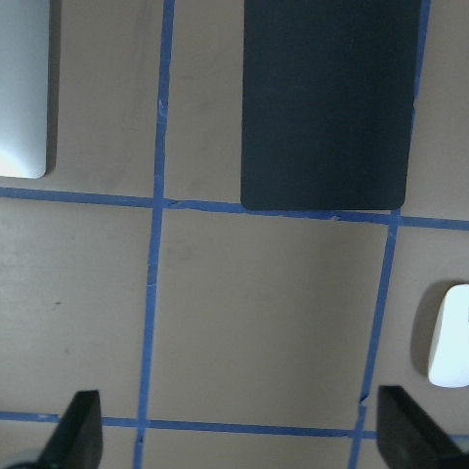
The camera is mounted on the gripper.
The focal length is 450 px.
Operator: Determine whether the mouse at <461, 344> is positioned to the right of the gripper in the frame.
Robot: yep
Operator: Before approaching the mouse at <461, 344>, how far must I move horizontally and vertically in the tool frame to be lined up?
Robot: 25.4 cm to the right; 8.9 cm down.
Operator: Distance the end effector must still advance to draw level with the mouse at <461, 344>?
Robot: Approx. 30.0 cm.
